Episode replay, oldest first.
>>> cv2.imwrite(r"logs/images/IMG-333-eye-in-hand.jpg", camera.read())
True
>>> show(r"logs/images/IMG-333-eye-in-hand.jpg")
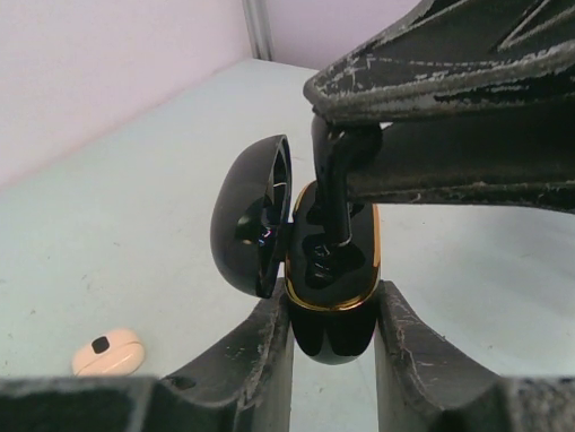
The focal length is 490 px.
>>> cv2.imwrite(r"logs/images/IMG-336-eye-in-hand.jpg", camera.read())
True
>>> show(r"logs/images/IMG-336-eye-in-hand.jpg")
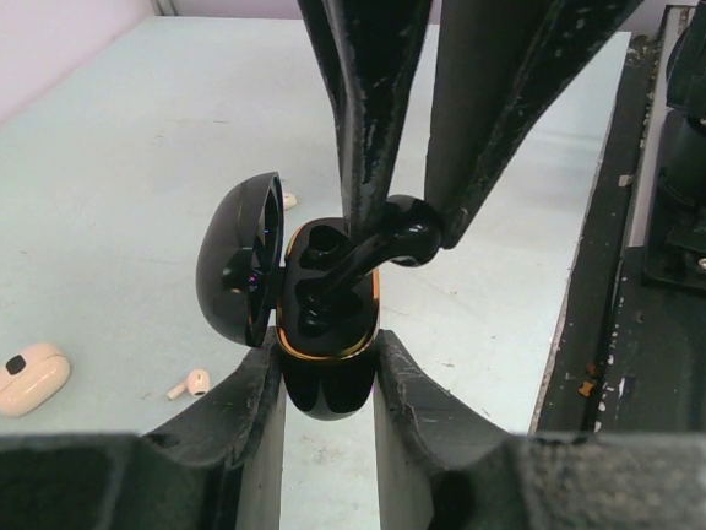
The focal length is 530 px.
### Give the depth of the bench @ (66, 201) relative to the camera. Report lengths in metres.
0.532

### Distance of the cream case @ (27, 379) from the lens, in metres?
0.358

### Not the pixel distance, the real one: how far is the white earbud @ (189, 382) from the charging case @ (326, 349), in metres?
0.272

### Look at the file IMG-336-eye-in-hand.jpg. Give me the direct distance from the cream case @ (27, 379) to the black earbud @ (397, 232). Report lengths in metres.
0.354

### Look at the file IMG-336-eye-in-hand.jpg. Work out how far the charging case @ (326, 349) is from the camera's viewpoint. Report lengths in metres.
0.111

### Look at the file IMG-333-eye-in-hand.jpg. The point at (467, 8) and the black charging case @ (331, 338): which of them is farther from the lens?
black charging case @ (331, 338)

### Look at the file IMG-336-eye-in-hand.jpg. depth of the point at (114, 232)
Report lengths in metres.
0.487

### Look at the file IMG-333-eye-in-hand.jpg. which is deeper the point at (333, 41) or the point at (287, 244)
point at (333, 41)

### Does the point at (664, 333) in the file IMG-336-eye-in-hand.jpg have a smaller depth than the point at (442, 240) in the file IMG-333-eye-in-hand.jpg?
yes

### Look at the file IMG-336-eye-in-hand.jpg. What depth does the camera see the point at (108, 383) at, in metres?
0.371

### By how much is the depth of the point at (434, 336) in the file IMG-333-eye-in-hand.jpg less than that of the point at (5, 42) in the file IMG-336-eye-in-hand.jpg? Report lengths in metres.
0.566

